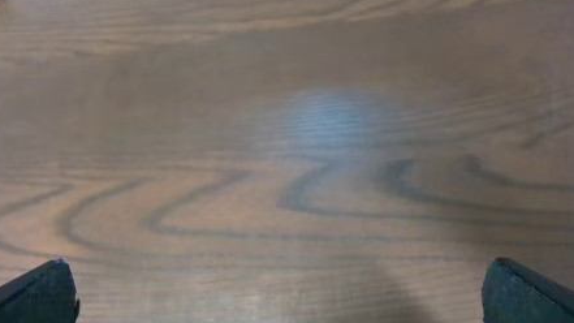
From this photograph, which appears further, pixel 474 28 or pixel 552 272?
pixel 474 28

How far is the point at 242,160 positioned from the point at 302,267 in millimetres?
122

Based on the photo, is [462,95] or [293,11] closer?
[462,95]

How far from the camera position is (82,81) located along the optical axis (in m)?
0.50

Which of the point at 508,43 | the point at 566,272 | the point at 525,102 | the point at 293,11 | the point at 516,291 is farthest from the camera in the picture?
the point at 293,11

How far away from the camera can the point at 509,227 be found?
0.36m

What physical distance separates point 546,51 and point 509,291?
427mm

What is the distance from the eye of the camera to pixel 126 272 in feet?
1.30

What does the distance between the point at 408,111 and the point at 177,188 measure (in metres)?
0.24

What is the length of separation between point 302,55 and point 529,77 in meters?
0.23

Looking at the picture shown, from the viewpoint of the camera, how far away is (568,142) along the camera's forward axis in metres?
0.39

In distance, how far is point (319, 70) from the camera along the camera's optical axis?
457mm

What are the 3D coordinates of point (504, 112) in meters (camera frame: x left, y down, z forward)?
(-0.207, -0.047, 0.407)

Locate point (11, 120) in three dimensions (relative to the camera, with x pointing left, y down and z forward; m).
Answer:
(0.335, -0.050, 0.495)

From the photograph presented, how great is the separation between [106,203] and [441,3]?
425 millimetres

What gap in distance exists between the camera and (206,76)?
0.48m

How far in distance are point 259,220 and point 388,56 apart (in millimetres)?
222

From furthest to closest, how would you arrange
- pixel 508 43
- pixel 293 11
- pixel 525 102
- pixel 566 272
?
pixel 293 11, pixel 508 43, pixel 525 102, pixel 566 272

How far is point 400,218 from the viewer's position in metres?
0.38

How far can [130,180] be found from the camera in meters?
0.44

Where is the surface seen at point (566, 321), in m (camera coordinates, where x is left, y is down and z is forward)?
(-0.045, 0.026, 0.071)

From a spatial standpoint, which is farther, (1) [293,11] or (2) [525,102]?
(1) [293,11]

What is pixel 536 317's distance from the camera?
77 mm
